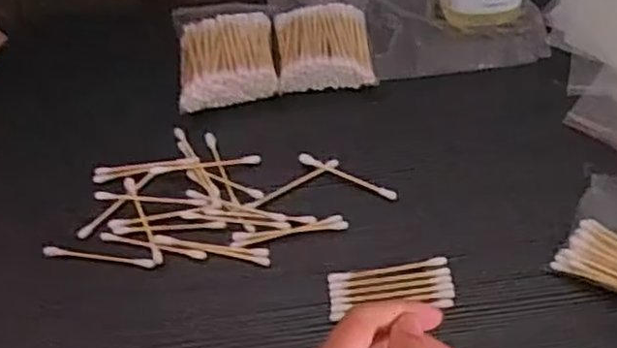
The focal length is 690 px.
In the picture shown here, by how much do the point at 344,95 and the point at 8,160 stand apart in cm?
60.5

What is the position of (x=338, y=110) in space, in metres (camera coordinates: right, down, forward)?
(0.022, -0.044, 0.488)

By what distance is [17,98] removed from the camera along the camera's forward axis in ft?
3.459

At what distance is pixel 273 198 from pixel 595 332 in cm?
21.0

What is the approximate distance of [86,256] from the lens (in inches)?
17.14

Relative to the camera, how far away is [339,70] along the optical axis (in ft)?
1.593

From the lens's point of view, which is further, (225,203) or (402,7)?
(402,7)

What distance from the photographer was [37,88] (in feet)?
3.613

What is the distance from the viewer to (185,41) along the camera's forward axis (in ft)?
1.700

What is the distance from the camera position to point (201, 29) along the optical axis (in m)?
0.520

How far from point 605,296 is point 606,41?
0.662 feet

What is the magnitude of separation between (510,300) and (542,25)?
0.224 metres

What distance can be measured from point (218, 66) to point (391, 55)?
0.125 metres

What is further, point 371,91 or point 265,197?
point 371,91

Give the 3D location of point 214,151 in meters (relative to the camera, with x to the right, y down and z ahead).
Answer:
(-0.062, -0.014, 0.473)

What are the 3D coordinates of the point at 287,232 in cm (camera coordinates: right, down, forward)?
(-1.3, 3.6, 42.3)

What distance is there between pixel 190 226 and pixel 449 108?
0.198m

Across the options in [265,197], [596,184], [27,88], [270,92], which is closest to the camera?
[596,184]

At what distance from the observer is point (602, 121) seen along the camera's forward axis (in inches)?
17.43

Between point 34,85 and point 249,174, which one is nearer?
point 249,174

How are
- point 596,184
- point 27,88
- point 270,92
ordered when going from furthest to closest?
point 27,88, point 270,92, point 596,184

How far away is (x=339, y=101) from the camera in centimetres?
49.4

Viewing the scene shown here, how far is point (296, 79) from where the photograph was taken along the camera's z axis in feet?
1.613
